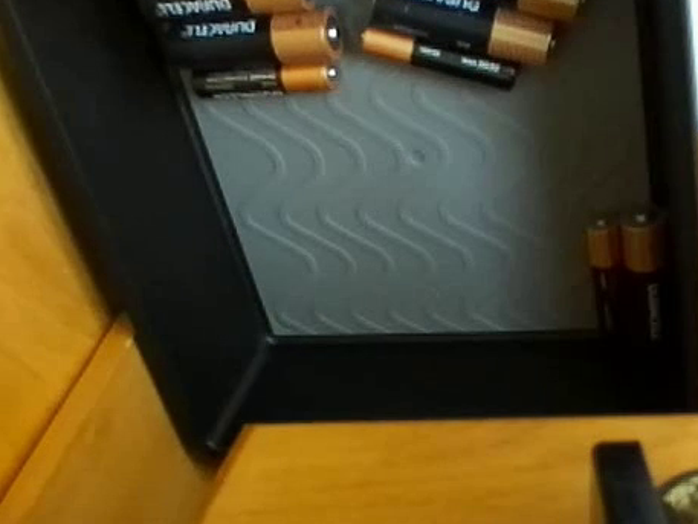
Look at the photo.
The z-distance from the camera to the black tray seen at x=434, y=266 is 36.3 cm.
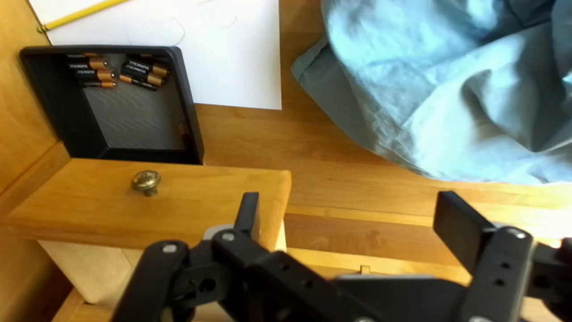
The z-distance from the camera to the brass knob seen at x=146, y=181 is 24.9 cm.
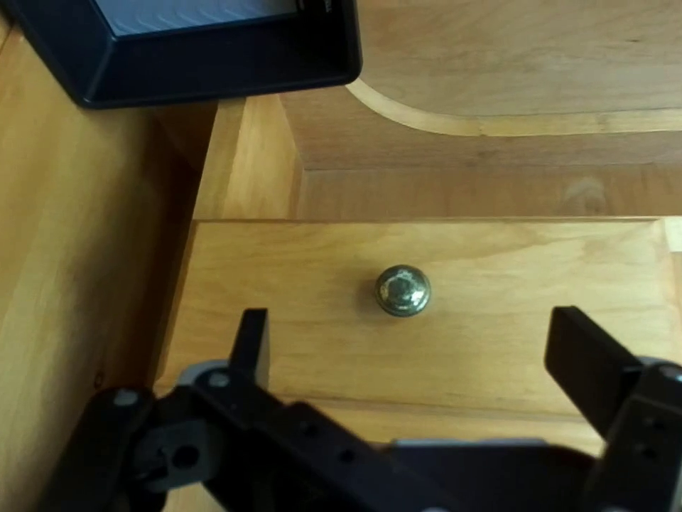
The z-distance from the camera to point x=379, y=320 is 21.5 cm.
